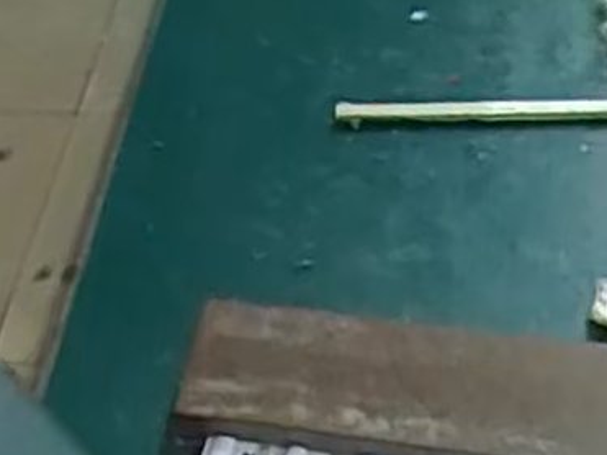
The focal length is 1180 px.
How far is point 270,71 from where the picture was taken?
443mm

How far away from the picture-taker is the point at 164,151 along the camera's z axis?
1.370 feet

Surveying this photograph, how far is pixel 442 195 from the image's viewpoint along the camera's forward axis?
15.33 inches

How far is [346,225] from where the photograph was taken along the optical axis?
0.386m

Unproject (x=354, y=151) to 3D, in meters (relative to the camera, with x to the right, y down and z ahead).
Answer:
(0.018, -0.027, 0.410)

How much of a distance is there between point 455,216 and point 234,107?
0.101 metres

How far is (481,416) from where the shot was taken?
0.307 m

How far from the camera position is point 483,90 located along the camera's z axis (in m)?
0.413

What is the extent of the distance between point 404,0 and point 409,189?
3.64 inches

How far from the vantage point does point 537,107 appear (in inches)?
16.08

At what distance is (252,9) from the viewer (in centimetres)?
48.0

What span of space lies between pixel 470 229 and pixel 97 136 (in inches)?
39.94

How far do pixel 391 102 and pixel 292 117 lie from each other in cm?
3.7

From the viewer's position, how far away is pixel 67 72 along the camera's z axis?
4.902 ft

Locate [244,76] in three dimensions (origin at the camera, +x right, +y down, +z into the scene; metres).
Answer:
(-0.022, -0.057, 0.444)

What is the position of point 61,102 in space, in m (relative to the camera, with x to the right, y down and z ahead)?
(-0.292, -0.154, 1.462)
